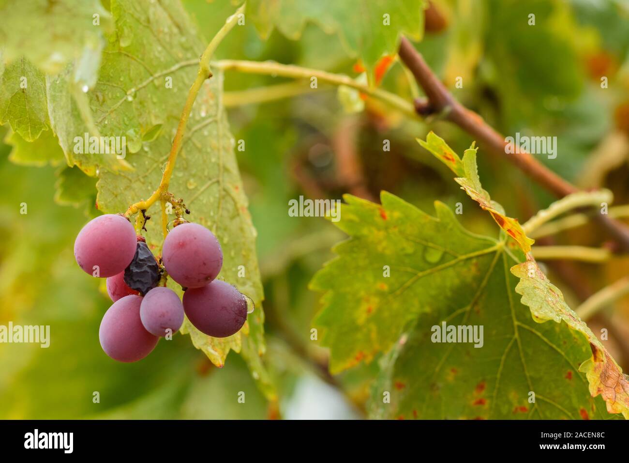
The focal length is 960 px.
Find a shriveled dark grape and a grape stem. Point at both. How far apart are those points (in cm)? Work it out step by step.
Shriveled dark grape: at (142, 270), depth ≈ 26.0 cm
Grape stem: at (183, 123), depth ≈ 27.0 cm
Difference in the image plane ≈ 4.2 cm
Depth difference = 27.0 - 26.0 = 1.0 cm
Distance = √(difference in the image plane² + depth difference²) = √(4.2² + 1.0²) = 4.3 cm
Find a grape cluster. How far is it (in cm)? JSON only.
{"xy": [144, 291], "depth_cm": 26.0}
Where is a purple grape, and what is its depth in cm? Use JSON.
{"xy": [192, 255], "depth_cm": 25.0}
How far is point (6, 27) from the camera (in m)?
0.238
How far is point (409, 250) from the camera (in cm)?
34.6
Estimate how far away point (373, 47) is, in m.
0.329
